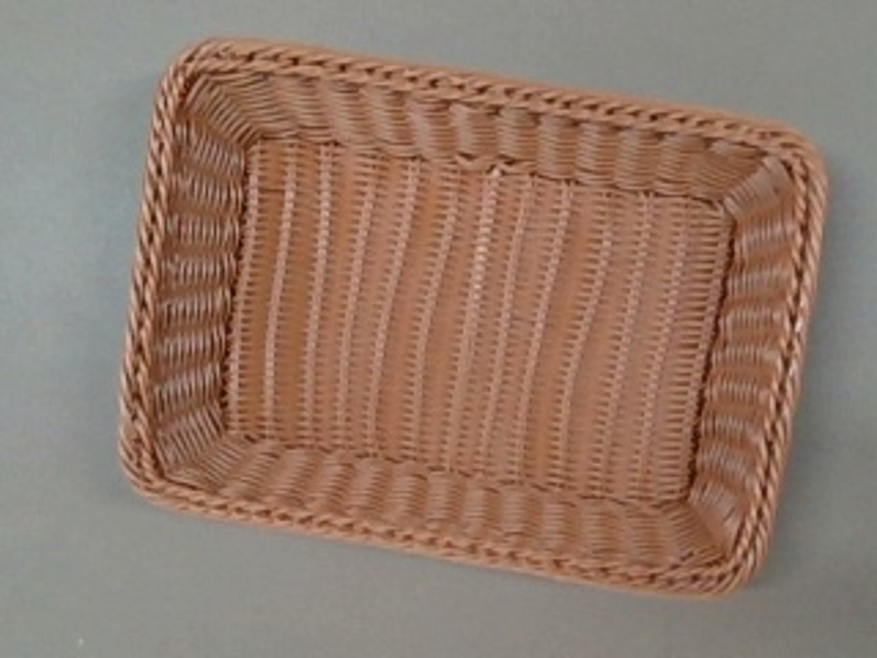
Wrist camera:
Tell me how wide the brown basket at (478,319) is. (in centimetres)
34.4
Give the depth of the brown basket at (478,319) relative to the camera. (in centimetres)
60.2
